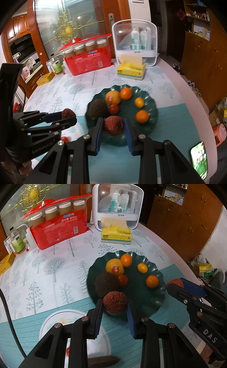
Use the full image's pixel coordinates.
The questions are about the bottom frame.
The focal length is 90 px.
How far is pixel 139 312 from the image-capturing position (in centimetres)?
8.9

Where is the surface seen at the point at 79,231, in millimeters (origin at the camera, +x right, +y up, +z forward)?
(-174, 232, 410)

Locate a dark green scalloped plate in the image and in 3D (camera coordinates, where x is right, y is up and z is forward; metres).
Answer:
(143, 297), at (0.086, -0.061, 0.248)

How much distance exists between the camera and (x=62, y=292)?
239mm

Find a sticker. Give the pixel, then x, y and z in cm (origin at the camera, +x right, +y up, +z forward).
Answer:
(114, 267), at (0.3, 2.3, 24.5)

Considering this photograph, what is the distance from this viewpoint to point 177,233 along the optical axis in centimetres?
125.3

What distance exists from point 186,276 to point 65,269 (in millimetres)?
503

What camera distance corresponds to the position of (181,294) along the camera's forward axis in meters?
0.09

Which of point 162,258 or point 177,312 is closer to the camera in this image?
point 177,312

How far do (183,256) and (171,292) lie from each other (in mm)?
1766

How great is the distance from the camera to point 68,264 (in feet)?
0.99

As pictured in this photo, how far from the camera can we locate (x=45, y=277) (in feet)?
0.86

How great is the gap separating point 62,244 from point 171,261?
1.724 feet

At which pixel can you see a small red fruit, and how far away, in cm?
[122,280], 24.3 cm

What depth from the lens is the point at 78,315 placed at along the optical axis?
208 mm

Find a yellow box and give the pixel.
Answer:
(5, 263)

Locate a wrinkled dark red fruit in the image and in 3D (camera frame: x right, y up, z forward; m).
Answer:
(115, 304), at (0.002, -0.033, 0.101)

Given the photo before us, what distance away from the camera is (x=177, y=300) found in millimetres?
253

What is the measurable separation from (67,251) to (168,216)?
1885 millimetres

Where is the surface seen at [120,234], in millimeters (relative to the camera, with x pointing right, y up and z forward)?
(28, 176, 356)

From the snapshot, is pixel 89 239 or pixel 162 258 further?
pixel 89 239

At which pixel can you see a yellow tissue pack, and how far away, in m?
(117,235), 0.357 m
